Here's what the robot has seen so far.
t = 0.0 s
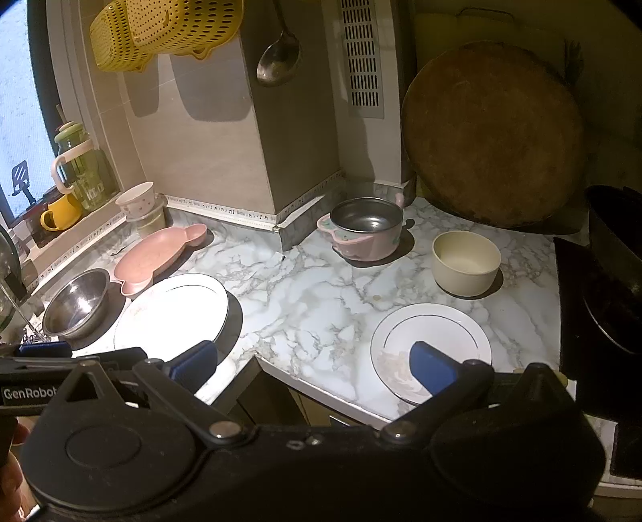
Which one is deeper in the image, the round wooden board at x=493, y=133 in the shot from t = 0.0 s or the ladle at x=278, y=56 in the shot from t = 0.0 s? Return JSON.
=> {"value": "round wooden board"}
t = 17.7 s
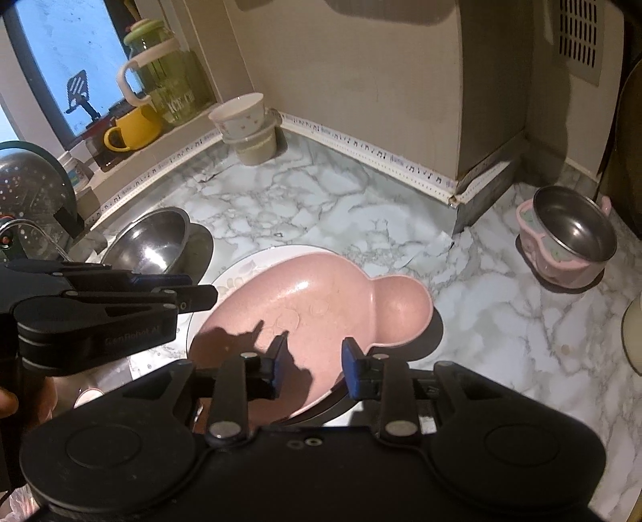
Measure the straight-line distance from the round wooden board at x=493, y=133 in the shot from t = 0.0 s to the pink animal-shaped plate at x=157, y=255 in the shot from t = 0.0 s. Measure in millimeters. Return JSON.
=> {"value_mm": 753}
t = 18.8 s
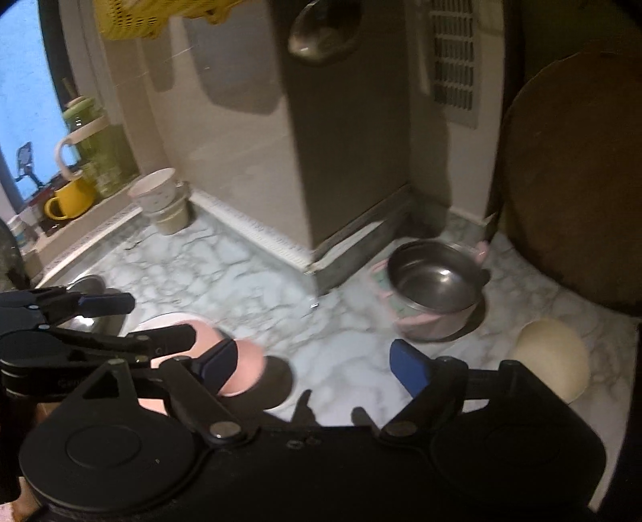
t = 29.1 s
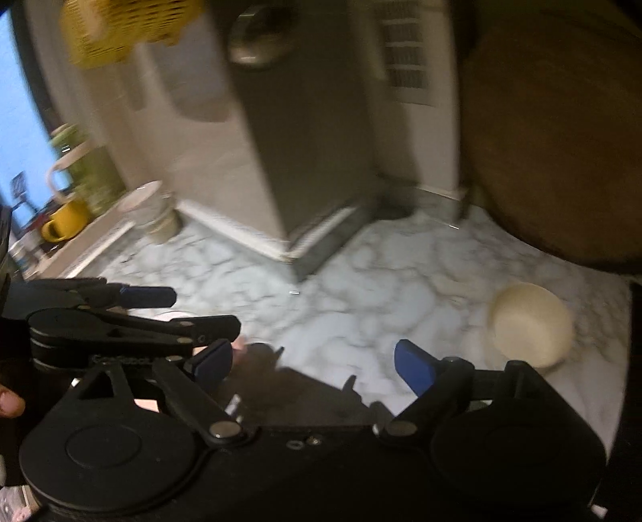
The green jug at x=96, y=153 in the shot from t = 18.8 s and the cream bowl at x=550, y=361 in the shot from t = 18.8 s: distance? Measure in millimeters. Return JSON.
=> {"value_mm": 913}
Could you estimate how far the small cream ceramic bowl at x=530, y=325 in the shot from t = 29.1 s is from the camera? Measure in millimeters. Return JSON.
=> {"value_mm": 301}
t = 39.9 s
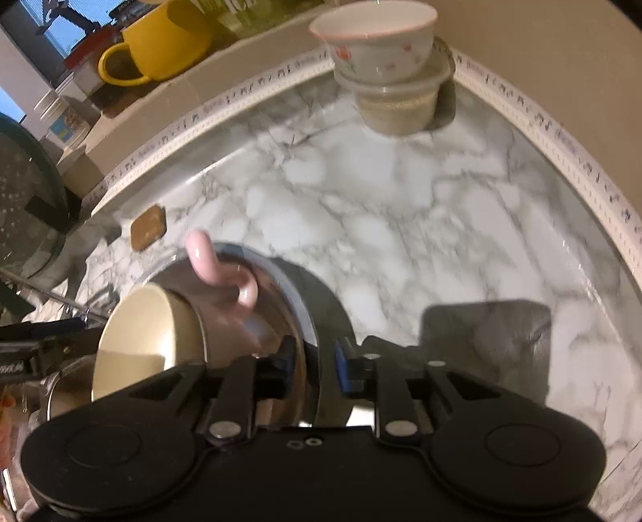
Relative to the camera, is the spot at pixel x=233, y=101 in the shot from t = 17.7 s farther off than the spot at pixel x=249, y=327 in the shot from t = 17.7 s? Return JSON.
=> {"value": true}
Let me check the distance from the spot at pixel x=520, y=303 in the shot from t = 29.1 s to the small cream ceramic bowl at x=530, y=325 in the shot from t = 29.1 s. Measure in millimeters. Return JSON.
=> {"value_mm": 36}
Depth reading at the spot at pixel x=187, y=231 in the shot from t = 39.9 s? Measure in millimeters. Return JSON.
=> {"value_mm": 310}
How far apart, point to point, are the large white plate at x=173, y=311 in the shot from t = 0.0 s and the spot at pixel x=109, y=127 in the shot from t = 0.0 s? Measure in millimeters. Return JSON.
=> {"value_mm": 556}
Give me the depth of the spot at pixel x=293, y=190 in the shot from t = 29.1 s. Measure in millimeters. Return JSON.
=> {"value_mm": 391}
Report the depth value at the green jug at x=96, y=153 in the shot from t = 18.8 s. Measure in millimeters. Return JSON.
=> {"value_mm": 508}
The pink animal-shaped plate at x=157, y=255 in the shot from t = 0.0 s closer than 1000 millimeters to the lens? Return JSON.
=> {"value": true}
